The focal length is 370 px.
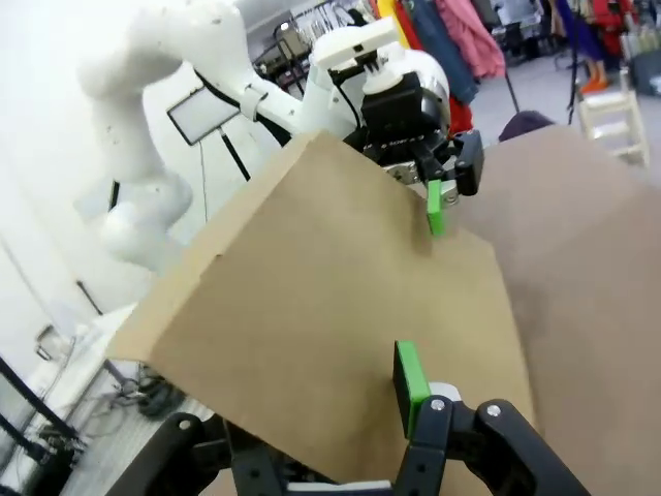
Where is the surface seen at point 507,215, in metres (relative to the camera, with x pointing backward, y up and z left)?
(-0.490, 0.058, -0.251)

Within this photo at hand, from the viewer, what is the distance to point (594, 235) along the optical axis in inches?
14.33

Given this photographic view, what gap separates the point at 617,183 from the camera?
410 millimetres

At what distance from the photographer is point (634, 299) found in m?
0.268

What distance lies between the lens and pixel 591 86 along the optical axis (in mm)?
2831

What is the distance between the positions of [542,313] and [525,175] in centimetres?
32.2

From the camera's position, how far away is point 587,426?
0.688 ft

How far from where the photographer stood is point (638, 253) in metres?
0.302

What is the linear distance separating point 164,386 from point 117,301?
1750mm

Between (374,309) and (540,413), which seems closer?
(374,309)

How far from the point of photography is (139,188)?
673 millimetres

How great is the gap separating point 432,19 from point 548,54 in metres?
5.437

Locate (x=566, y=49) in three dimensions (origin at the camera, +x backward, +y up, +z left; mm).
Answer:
(-4288, 3173, -3611)

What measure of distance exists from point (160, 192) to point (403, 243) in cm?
62.9

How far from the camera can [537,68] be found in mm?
4539

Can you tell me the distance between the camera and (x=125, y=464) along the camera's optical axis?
1.956ft

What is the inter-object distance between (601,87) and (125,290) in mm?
4546

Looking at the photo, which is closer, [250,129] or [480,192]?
[480,192]

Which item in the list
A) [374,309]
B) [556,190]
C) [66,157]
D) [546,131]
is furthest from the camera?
[66,157]

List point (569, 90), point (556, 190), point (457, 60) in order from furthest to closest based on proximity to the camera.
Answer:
point (569, 90) → point (457, 60) → point (556, 190)

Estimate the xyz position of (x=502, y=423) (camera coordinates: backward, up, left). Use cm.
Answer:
(-9.0, -4.7, -4.8)

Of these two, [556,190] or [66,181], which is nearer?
[556,190]

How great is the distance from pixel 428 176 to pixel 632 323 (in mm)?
230
